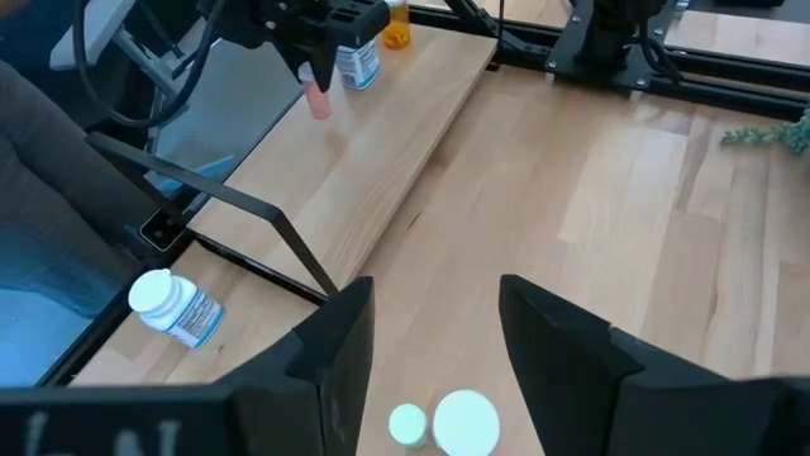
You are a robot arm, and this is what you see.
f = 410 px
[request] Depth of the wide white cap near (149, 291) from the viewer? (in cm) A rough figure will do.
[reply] 35 centimeters
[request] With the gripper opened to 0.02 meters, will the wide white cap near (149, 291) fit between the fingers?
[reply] no
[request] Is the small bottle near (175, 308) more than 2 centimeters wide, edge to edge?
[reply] yes
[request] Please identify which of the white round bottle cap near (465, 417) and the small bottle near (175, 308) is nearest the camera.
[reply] the white round bottle cap
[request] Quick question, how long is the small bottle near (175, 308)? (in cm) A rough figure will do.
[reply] 9 centimeters
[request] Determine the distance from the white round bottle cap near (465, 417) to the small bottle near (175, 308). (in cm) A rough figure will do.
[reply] 27 centimeters
